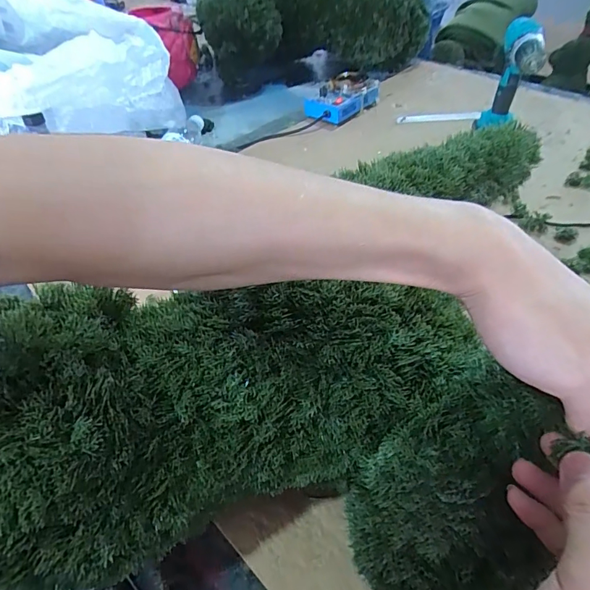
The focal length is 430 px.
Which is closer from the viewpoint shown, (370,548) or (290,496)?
(370,548)

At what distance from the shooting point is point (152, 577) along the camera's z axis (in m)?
0.366

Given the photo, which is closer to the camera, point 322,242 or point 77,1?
point 322,242

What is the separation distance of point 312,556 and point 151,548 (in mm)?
157

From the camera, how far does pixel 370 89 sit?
37.57 inches

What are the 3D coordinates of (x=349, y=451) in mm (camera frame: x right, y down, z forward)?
(38, 109, 300)

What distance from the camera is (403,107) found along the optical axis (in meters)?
0.999

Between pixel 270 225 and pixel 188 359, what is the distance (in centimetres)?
13.0

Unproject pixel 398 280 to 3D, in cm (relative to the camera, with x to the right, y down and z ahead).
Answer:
(5.2, -0.7, 22.1)

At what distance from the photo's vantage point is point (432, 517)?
253mm

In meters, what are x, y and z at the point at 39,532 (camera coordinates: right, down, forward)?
(-0.139, 0.130, 0.228)

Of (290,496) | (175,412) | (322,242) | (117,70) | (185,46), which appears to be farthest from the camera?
(185,46)

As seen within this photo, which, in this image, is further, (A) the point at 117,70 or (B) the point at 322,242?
(A) the point at 117,70

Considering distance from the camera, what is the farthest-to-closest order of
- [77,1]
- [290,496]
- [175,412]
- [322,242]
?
[77,1] → [290,496] → [175,412] → [322,242]

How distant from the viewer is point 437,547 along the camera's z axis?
248 mm

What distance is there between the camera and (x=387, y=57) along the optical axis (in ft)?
3.569

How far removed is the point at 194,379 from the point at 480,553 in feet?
0.644

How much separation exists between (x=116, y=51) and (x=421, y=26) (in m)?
0.731

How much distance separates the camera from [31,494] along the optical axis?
22.0 centimetres

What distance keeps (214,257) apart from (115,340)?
11.8cm

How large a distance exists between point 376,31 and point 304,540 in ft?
3.491

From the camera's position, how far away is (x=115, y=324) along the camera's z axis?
11.09 inches

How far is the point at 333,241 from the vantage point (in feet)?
0.660
